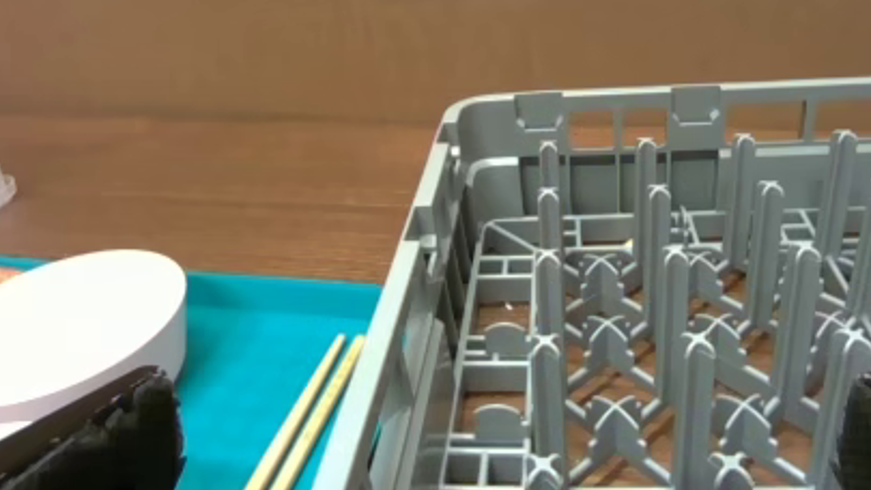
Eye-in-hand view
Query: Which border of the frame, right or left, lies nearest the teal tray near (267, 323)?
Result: left
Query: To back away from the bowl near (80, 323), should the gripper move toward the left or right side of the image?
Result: right
